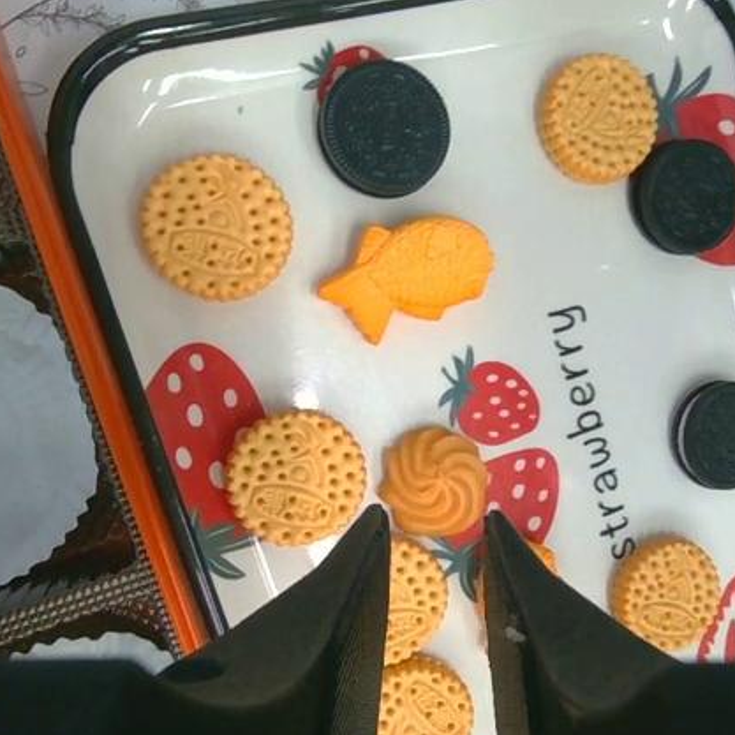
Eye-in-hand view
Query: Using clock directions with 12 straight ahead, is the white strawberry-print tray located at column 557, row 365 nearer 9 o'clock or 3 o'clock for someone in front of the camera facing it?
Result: 9 o'clock.
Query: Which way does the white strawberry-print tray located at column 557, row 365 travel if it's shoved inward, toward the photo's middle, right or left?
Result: Left.
